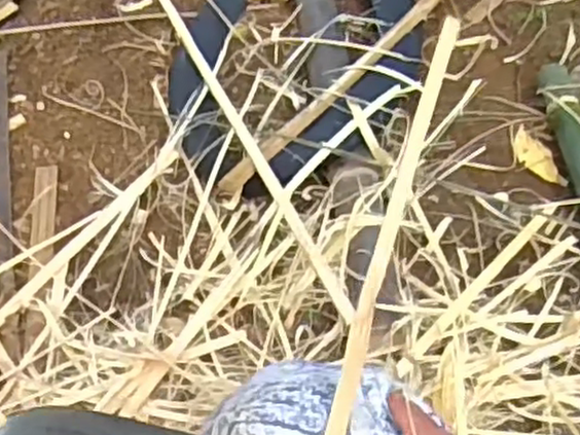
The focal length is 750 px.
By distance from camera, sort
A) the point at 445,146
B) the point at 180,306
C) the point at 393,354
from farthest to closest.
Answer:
1. the point at 445,146
2. the point at 180,306
3. the point at 393,354

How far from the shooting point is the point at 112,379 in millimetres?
825

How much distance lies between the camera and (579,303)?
0.876 meters

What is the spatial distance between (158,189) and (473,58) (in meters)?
0.510

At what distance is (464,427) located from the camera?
2.541 ft

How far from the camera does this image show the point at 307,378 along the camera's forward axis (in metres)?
0.407

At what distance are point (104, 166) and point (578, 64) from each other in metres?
0.696

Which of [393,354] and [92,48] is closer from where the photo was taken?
[393,354]

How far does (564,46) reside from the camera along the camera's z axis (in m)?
1.146

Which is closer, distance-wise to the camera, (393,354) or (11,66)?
(393,354)

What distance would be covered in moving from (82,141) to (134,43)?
0.196 metres

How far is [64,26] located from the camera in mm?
1118

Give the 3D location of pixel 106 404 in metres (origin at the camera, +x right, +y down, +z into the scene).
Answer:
(-0.198, 0.201, 0.802)

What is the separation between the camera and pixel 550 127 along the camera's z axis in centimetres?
103.6

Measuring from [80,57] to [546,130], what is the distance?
2.196ft

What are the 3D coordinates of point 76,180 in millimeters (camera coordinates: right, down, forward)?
(-283, -49, 986)

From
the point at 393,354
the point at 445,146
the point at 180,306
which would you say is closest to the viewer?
the point at 393,354

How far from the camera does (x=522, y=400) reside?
32.12 inches

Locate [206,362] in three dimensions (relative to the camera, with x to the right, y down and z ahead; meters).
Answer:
(-0.095, 0.163, 0.842)

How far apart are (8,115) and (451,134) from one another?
61.1 cm

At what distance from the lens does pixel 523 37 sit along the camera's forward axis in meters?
1.157

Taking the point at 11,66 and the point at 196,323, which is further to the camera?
the point at 11,66

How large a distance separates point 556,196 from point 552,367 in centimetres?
23.4
